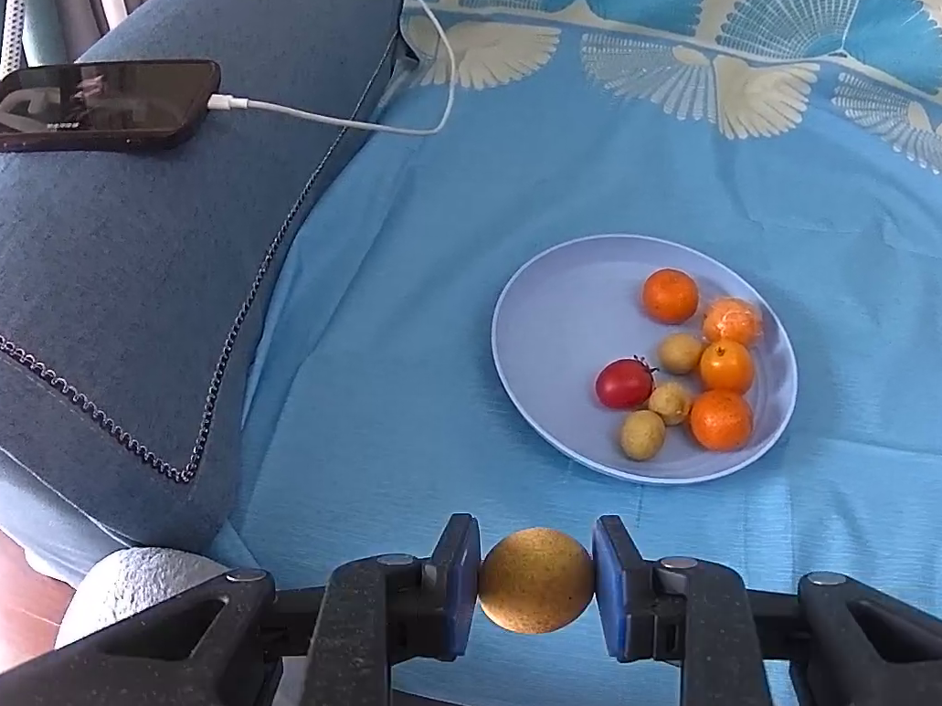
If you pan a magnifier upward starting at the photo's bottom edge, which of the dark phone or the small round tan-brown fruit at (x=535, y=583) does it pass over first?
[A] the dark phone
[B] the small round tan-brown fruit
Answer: [B]
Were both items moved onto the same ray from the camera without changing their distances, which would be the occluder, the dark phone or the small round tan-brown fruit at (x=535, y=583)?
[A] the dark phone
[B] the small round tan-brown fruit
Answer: [B]
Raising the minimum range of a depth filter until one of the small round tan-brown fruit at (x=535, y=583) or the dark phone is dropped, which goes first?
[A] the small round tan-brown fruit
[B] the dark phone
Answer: [A]
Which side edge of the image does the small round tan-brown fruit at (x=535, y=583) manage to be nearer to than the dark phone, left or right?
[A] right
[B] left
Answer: [A]
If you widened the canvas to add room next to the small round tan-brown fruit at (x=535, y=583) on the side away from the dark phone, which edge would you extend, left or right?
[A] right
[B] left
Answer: [A]
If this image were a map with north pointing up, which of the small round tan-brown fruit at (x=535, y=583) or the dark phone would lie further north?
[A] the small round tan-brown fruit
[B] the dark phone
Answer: [B]
